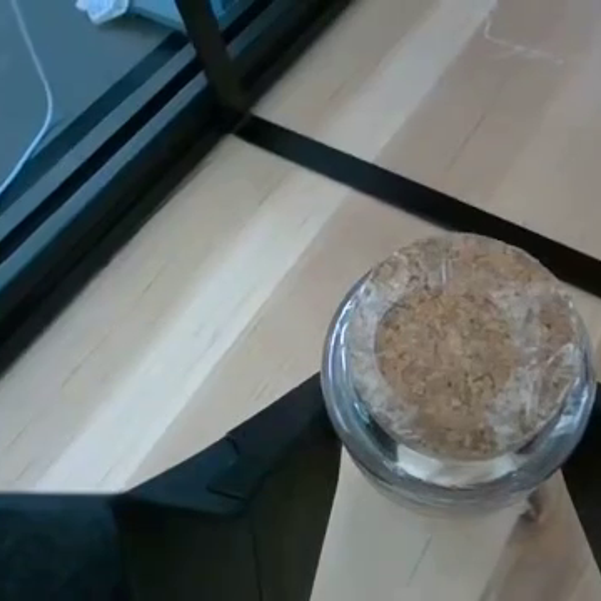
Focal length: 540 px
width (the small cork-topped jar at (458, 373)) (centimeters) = 3.9
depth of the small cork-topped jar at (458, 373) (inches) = 3.0
